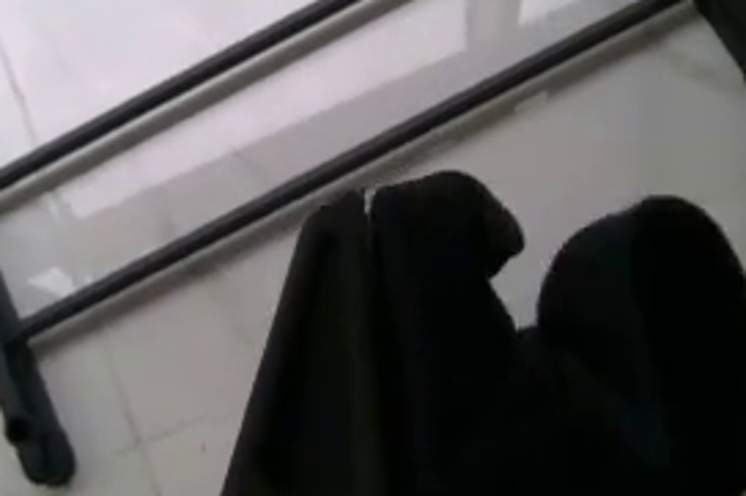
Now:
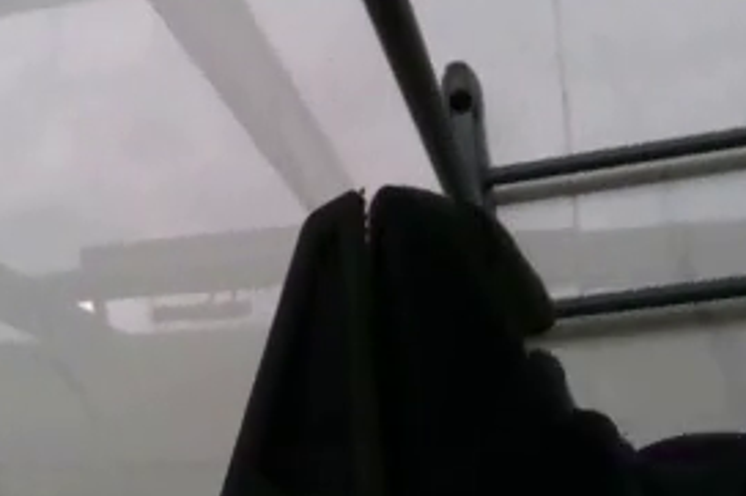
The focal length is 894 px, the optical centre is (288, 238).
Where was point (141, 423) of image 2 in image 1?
out of view
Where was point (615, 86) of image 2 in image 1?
[60, 64]
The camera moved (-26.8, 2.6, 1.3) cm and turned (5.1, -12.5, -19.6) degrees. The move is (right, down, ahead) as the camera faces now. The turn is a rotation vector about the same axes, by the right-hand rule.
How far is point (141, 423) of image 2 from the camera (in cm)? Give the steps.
Match in image 1: out of view, so can't triangulate
Depth ~ 81.1 cm
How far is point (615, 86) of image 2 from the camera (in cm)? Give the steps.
Match in image 1: (60, 64)
Lens distortion: small
Corrected for the turn = (60, 64) rotated by (-5.1, 12.5, 19.6) degrees = (313, 116)
Disparity in x = 313 - 615 = -302 px
Pixels from centre = 313 - 288 = 25 px
Depth = (focal length * move right - pixels from centre * move ahead) / disparity = (894 * (-26.8) - 25 * 1.3) / (-302) = (-23959.2 - 32.5) / (-302) = -23991.7 / (-302) = 79.4 cm
